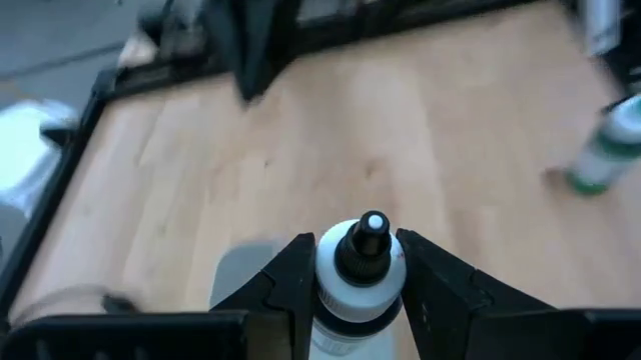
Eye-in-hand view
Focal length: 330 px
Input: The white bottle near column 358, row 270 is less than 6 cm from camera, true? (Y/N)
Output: N
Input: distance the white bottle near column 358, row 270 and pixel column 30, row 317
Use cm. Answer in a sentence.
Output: Between the white bottle near column 358, row 270 and pixel column 30, row 317, the distance is 48.4 cm.
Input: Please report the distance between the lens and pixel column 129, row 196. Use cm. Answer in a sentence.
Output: The distance between the lens and pixel column 129, row 196 is 44.5 cm.
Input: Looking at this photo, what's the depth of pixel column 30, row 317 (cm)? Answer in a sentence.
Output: The estimated depth of pixel column 30, row 317 from the camera is 38.1 cm.
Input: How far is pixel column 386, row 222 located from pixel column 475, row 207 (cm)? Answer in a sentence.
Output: The Euclidean distance from pixel column 386, row 222 to pixel column 475, row 207 measures 26.8 cm.
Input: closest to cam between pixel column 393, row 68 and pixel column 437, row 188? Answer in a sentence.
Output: Between pixel column 393, row 68 and pixel column 437, row 188, the one closer to the camera is pixel column 437, row 188.
